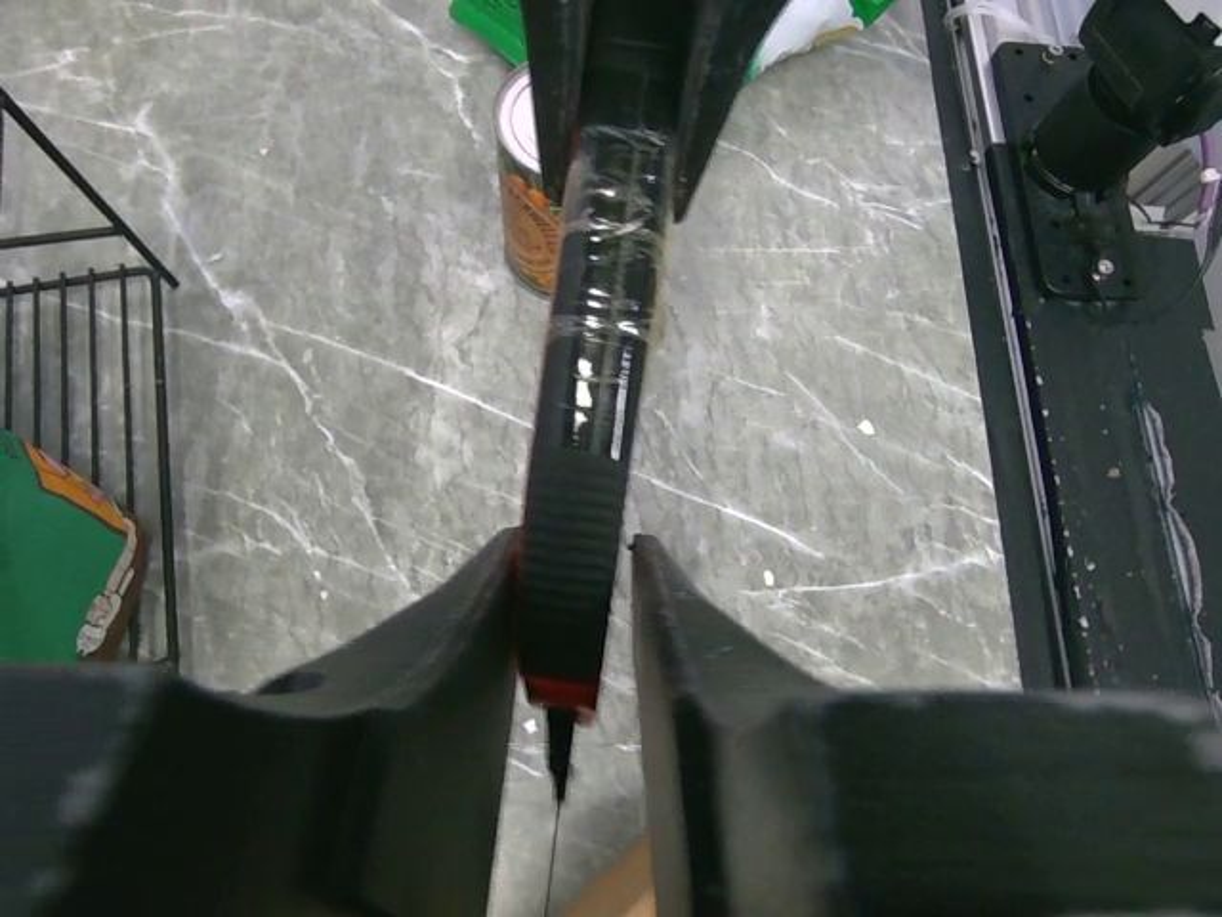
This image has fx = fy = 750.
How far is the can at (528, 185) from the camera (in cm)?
38.3
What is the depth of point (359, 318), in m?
0.419
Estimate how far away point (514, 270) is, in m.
0.428
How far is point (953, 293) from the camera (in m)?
0.458
